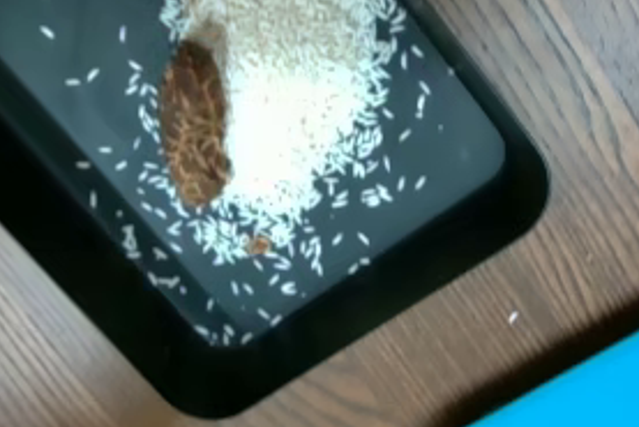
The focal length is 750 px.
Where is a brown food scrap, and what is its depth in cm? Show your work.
Position in the image: (194, 109)
Opposite edges: (187, 40), (199, 206)
Apparent span = √((199 - 187)² + (206 - 40)²) = 166 px
Physical span ≈ 6.7 cm
Depth = focal length · physical span / apparent span = 750 · 6.7 / 166 = 30.3 cm
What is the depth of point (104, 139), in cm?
32.3
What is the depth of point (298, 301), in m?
0.340
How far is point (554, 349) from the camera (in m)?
0.334
